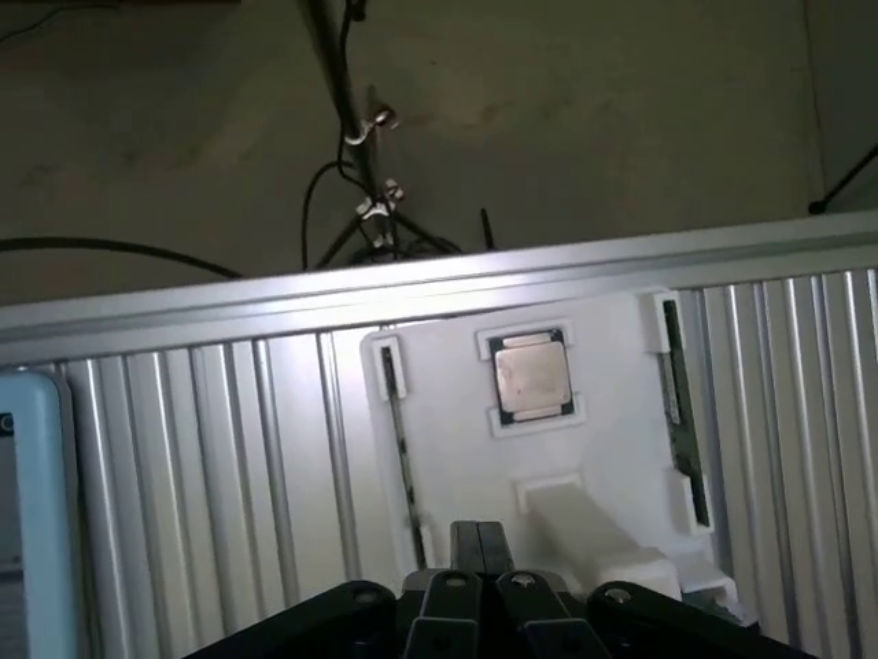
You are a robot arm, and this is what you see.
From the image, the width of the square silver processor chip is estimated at 4 centimeters.
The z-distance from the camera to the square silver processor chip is 32 centimeters.
